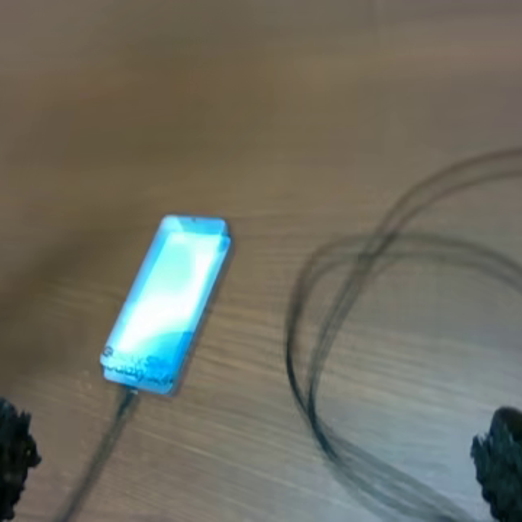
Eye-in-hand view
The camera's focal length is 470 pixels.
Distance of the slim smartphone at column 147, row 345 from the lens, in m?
about 0.398 meters
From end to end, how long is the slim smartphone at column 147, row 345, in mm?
about 171 millimeters
